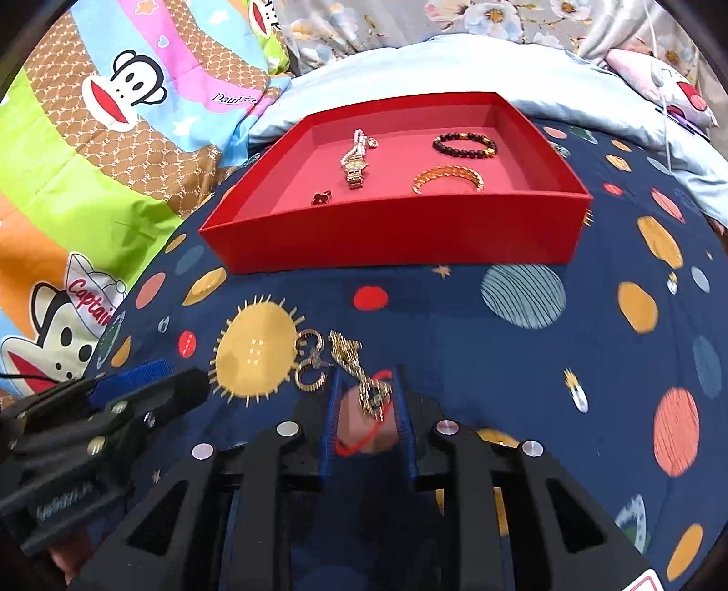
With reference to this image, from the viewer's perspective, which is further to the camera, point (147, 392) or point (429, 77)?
point (429, 77)

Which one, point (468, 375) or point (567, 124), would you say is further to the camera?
point (567, 124)

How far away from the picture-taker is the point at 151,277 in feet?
0.843

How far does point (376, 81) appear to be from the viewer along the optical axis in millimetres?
411

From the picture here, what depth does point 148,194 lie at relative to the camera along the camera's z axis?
295mm

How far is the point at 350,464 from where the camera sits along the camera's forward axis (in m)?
0.111

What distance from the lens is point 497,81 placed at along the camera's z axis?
0.316 metres

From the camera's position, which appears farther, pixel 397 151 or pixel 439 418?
pixel 397 151

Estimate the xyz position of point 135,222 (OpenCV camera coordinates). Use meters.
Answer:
(-0.310, -0.112, 0.275)

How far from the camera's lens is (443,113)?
267mm

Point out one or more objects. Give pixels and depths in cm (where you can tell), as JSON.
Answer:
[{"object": "gold cuff", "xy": [447, 177], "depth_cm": 21.5}, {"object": "red tray", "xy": [401, 241], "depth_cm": 15.1}, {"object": "dark bead bracelet", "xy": [463, 146]}, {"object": "gold watch", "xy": [354, 169], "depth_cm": 23.3}, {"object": "clover ring", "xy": [321, 198]}, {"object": "clover pendant", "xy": [364, 377], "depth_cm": 13.4}]

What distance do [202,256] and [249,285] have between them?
0.096 metres

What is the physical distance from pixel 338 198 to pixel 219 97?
515mm

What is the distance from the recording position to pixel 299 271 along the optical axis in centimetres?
18.7

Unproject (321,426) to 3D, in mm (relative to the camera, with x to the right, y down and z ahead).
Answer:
(-14, 38, 82)

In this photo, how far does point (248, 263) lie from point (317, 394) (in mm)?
129

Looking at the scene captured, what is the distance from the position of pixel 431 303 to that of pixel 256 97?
60.7 cm

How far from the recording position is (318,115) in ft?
0.968
